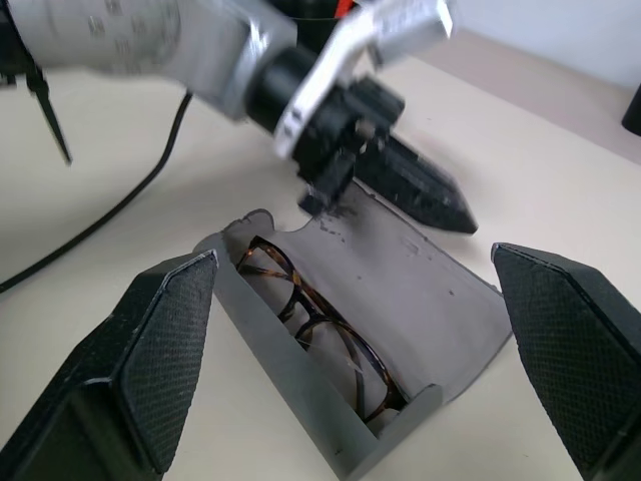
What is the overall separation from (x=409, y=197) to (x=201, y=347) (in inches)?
6.51

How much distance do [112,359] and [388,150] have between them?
18.7 cm

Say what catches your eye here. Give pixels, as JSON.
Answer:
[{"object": "wire-framed glasses", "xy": [322, 330]}]

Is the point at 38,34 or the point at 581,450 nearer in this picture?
the point at 581,450

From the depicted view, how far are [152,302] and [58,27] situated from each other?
16.3 cm

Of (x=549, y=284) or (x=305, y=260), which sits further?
(x=305, y=260)

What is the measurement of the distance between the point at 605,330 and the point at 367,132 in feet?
0.550

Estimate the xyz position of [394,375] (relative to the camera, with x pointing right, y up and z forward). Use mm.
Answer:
(38, -66, 194)

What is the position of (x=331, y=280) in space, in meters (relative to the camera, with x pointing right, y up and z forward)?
(0.009, -0.024, 0.242)

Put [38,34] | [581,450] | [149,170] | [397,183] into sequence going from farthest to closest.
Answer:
[149,170] > [397,183] > [38,34] > [581,450]

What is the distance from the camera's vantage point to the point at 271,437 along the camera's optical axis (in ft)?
0.576

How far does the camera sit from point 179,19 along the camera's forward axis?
0.184 m

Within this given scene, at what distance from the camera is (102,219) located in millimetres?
278

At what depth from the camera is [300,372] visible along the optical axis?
167mm

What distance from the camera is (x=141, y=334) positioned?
0.207 ft

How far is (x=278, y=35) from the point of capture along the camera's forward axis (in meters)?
0.206

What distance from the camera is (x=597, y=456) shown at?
0.210ft

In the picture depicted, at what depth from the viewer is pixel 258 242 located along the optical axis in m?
0.233
